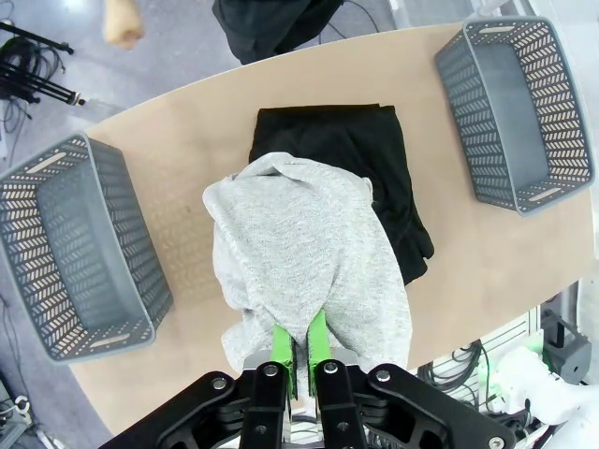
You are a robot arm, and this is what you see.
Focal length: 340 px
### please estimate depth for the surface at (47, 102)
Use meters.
1.245 m.

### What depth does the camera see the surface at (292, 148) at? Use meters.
0.402 m.

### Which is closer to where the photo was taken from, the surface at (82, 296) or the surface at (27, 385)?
The surface at (82, 296).

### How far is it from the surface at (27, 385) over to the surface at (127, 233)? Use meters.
1.989 m.

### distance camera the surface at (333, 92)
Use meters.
0.504 m.

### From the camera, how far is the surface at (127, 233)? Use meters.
0.430 m.

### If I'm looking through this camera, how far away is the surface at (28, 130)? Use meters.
1.255 m.

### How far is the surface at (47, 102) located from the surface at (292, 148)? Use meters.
1.562 m.

